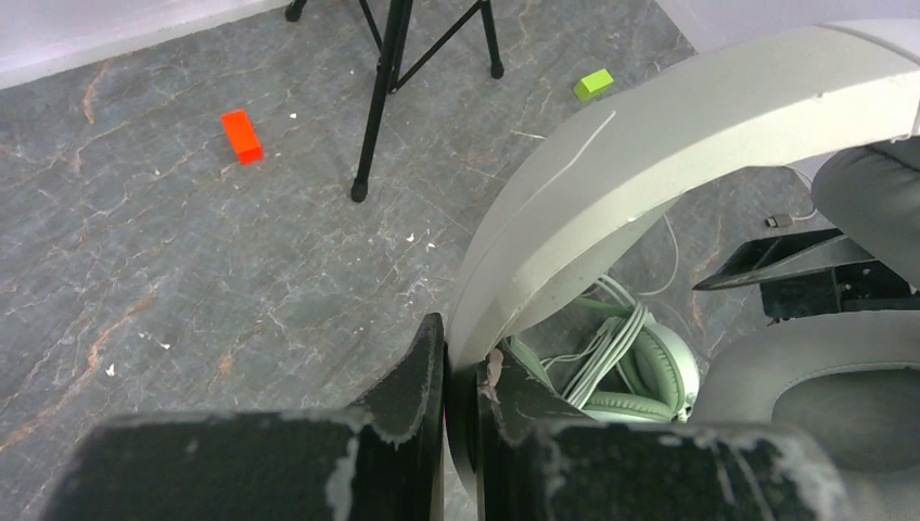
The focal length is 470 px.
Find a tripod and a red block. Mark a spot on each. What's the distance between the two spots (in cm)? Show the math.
Tripod: pixel (391, 51), depth: about 42.2 cm
Red block: pixel (238, 127), depth: about 50.6 cm
Gap in the image plane: about 18.5 cm
Depth gap = 50.6 - 42.2 = 8.4 cm
Total distance = sqrt(gap in the image plane^2 + depth gap^2) = sqrt(18.5^2 + 8.4^2) = 20.3 cm
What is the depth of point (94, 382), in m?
0.423
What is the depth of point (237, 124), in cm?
50.7
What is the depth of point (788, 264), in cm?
30.0
